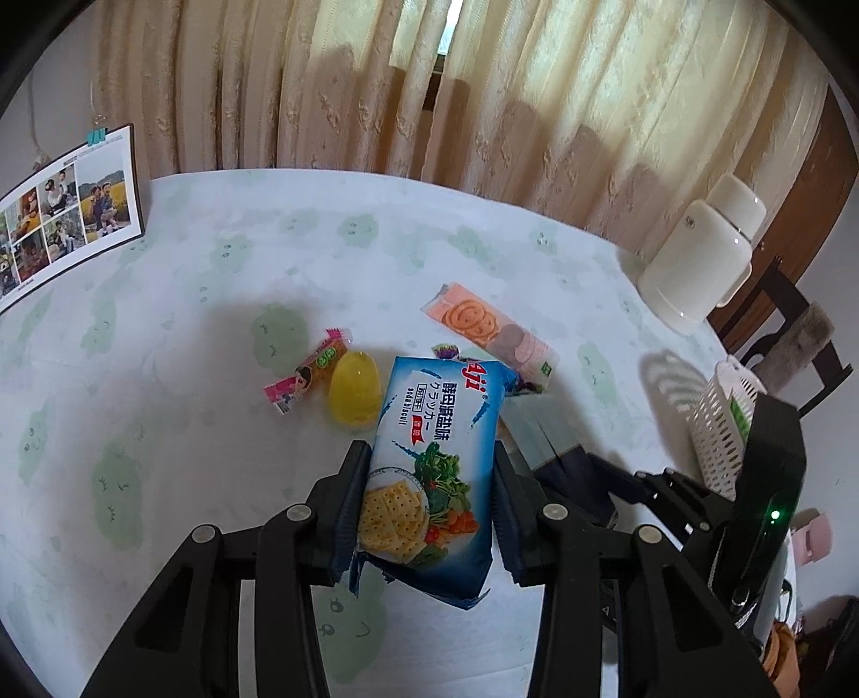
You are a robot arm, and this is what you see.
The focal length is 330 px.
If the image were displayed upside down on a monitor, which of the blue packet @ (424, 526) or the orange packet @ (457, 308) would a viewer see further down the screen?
The orange packet.
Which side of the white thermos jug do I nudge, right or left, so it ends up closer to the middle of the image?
Right.
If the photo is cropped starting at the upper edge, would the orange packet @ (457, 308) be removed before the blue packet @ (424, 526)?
Yes.
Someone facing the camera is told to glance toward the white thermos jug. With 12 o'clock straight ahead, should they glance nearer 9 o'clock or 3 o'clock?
9 o'clock.
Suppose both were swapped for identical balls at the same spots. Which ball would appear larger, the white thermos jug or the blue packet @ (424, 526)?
The blue packet.
